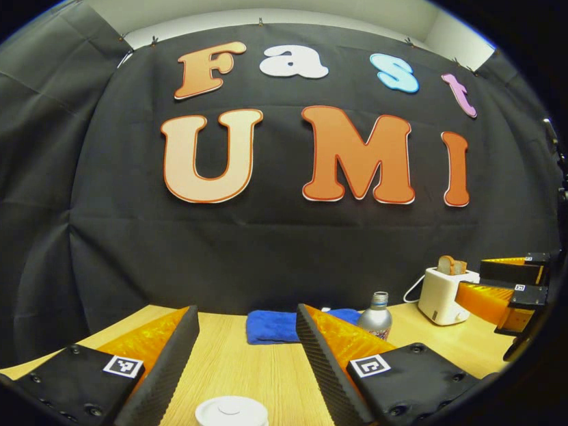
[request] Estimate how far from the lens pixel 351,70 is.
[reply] 61.8 centimeters
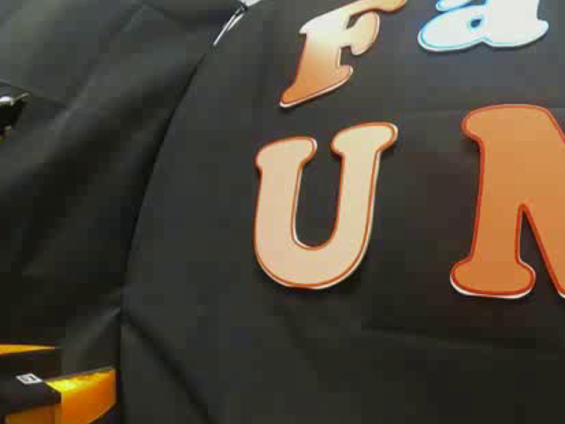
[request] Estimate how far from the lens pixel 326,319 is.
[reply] 70.2 centimeters
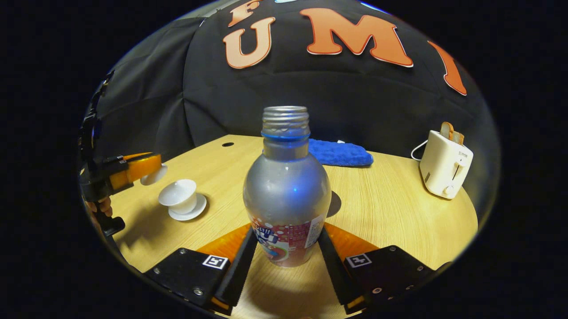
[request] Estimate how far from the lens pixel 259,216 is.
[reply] 8.2 centimeters
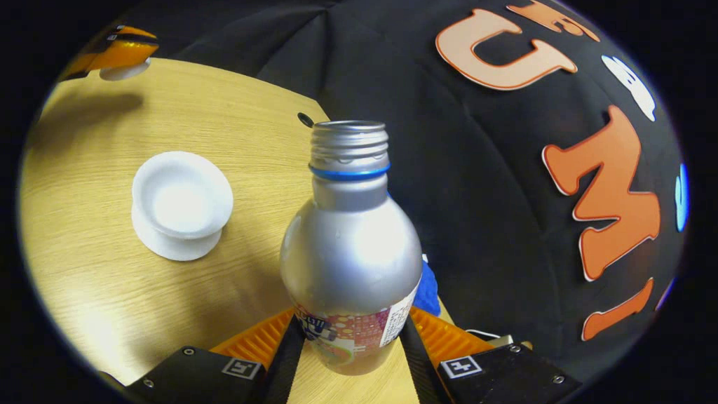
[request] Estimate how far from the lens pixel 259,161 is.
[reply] 32.7 centimeters
